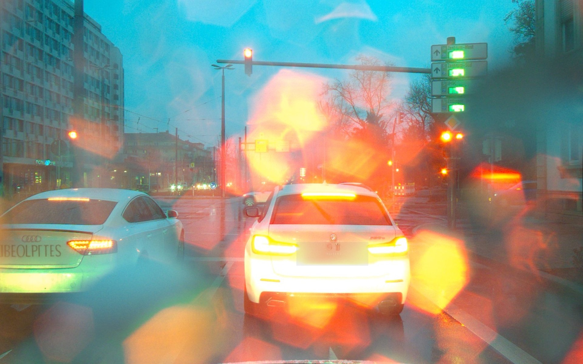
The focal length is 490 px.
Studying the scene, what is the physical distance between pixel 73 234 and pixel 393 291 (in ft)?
10.8

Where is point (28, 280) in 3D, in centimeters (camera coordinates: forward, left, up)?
(489, 267, -96)

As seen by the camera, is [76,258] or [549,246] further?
[549,246]

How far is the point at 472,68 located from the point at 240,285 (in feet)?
45.0

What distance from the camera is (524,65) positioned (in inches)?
615

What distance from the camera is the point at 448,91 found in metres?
16.3

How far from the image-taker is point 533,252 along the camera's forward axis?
1009 cm

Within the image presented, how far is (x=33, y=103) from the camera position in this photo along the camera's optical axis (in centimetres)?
7460

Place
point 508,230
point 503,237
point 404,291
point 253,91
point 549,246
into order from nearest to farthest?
point 404,291 < point 549,246 < point 503,237 < point 508,230 < point 253,91

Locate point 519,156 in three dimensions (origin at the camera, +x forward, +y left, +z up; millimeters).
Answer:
(15948, -7258, 682)

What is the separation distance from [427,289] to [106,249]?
329 cm

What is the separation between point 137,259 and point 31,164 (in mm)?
77942

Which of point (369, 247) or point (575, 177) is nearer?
point (369, 247)

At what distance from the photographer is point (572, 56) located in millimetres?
16468

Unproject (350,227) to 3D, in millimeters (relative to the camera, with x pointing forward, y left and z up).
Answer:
(4888, -540, -464)

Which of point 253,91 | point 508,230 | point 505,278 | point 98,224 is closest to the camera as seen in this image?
point 98,224

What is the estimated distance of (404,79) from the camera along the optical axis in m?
16.5

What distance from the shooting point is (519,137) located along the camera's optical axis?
15.9 m

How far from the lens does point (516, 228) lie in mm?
15623

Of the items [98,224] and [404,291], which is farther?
[98,224]

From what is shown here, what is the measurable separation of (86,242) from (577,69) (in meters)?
16.4

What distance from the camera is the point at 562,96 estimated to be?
675 inches

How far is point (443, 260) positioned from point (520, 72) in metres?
12.9
